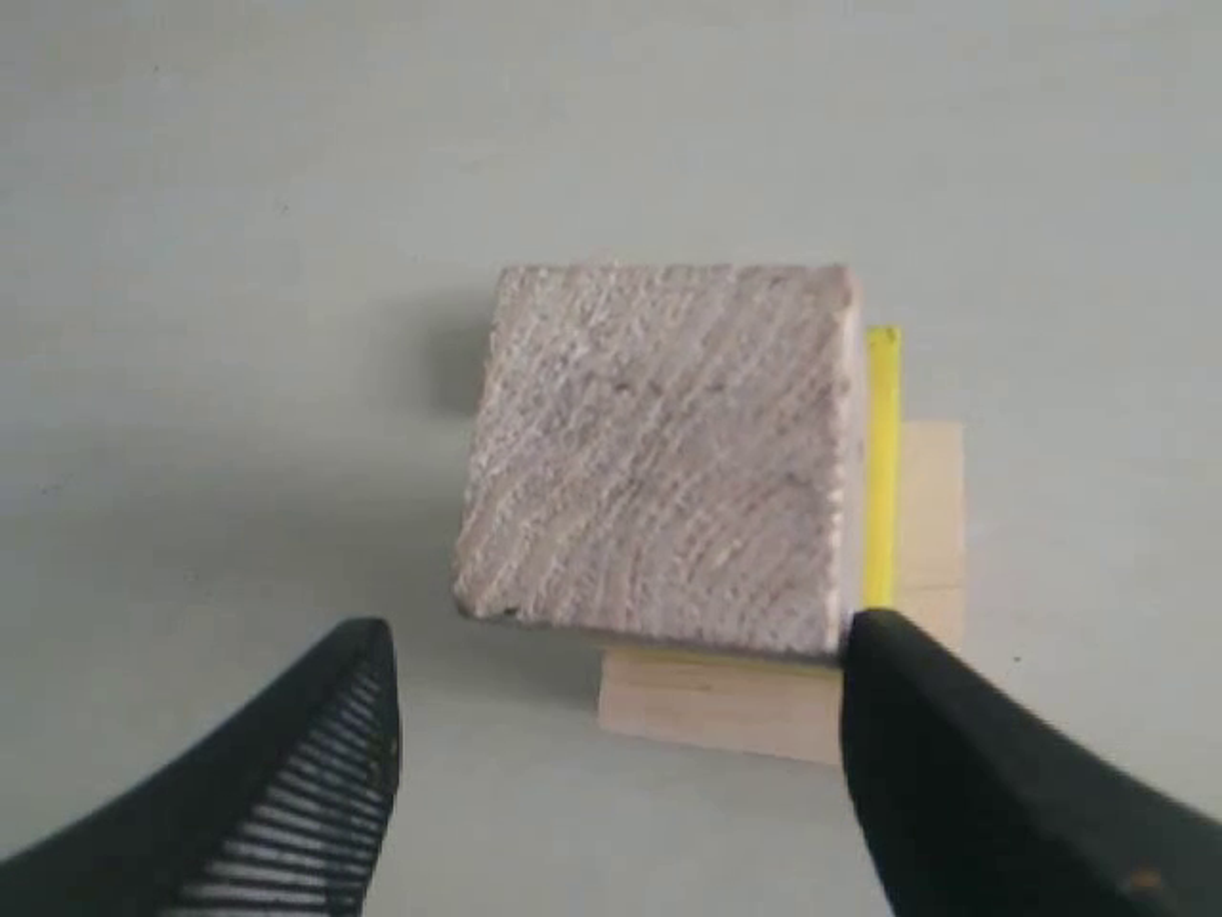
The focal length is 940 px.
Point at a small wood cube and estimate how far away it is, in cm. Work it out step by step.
Position in the image: (669, 486)
Endpoints: (655, 641), (673, 265)
Size in pixels = sqrt((673 - 655)^2 + (641 - 265)^2) = 376 px
Real size: about 5.2 cm
Depth = focal length * real size / size in pixels = 940 * 5.2 / 376 = 13.0 cm
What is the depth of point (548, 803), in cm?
31.2
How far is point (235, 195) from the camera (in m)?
0.442
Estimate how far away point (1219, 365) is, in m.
0.285
